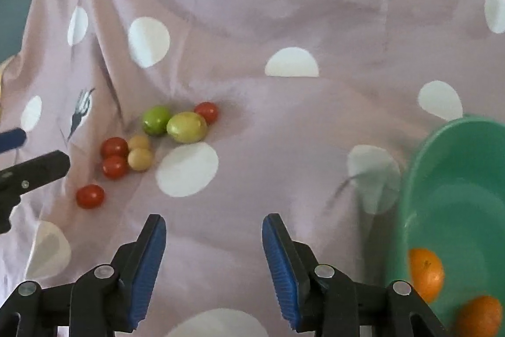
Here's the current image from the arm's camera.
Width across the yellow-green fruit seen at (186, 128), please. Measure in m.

About 0.045 meters across.

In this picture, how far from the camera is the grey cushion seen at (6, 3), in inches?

The depth is 19.7 inches.

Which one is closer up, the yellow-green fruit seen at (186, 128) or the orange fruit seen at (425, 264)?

Pretty sure it's the orange fruit.

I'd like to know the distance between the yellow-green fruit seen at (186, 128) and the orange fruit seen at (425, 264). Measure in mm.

About 257 millimeters, straight-line.

